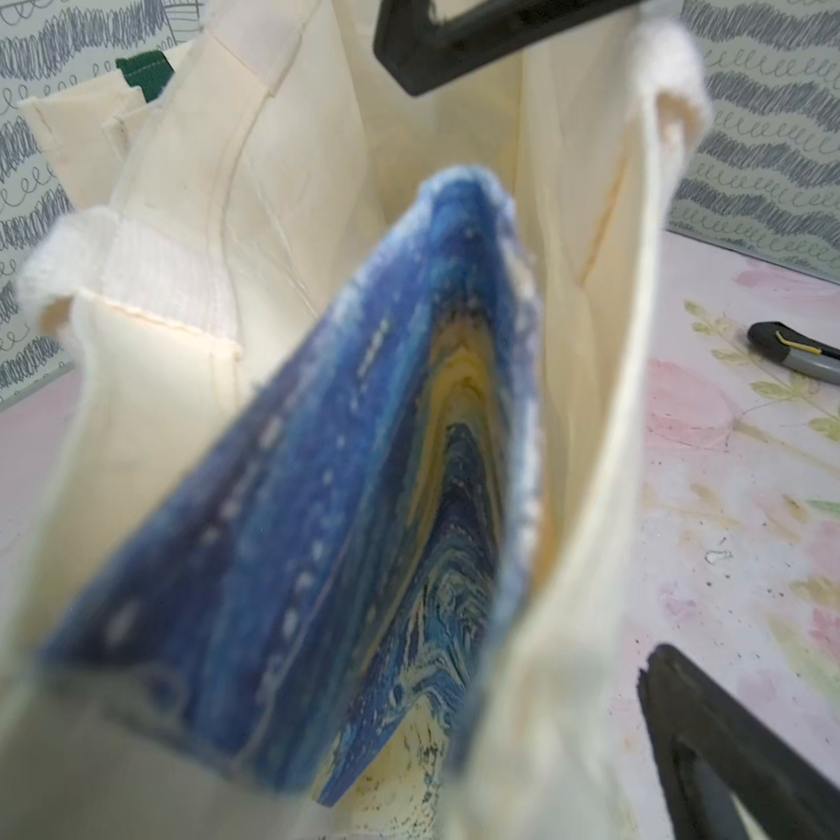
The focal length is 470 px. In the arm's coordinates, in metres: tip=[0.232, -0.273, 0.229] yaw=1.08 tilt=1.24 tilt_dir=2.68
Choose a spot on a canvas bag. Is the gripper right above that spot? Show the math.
Canvas bag: pixel (265, 170)
Where the gripper would land: (451, 809)
Error right in the image ≈ -0.057 m
Error up in the image ≈ 0.168 m
Image right, in the arm's axes = (cos(yaw), sin(yaw)) = (cos(1.08), sin(1.08)) = (0.471, 0.882)
Image up, in the arm's axes = (-sin(yaw), cos(yaw)) = (-0.882, 0.471)
Move = error right * image right + error up * image up = -0.057 * (0.471, 0.882) + 0.168 * (-0.882, 0.471) = (-0.175, 0.029) m
Target = tip + move = (0.232, -0.273) + (-0.175, 0.029) = (0.057, -0.244) m
Length of the move = sqrt((-0.175)^2 + 0.029^2) = 0.177 m
Lined up (within 0.02 m)? 0.177 >= 0.02, so no
